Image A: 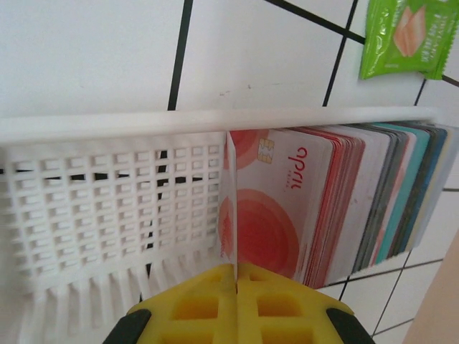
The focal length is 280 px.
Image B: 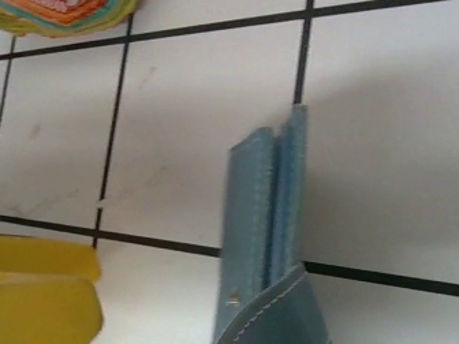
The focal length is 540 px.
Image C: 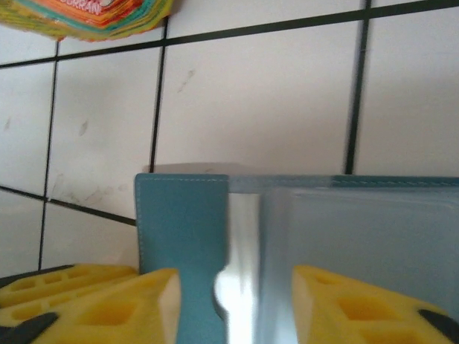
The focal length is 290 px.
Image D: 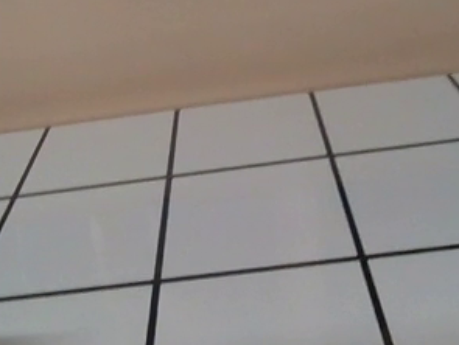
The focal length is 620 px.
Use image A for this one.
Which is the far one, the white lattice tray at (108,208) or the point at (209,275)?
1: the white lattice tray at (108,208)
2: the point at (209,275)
1

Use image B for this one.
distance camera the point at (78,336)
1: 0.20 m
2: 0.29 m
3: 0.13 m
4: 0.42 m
3

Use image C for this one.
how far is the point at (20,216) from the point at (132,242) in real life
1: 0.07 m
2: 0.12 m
2

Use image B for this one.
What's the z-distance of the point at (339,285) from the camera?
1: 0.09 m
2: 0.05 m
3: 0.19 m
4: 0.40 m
3

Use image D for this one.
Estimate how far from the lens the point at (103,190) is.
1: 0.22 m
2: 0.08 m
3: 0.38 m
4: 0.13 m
3

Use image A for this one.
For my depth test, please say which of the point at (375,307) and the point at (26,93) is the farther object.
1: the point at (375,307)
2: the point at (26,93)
1

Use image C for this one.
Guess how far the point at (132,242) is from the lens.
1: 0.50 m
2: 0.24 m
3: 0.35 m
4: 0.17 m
4

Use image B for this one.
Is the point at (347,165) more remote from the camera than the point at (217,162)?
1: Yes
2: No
2

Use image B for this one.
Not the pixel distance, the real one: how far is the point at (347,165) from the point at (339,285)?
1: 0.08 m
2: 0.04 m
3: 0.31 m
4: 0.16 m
2

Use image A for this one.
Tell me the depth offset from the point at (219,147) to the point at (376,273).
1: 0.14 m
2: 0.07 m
1

